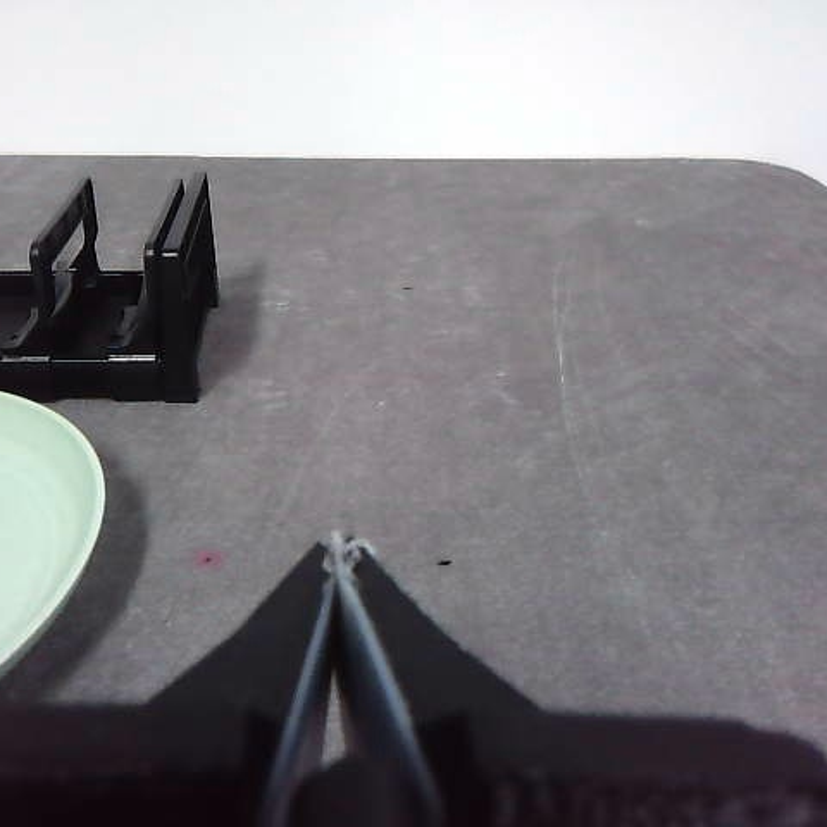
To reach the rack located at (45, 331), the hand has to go left.
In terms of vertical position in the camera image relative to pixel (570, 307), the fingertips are further down.
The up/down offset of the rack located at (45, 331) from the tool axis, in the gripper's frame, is 1.3 inches down.
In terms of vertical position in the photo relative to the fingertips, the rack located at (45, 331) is further up.
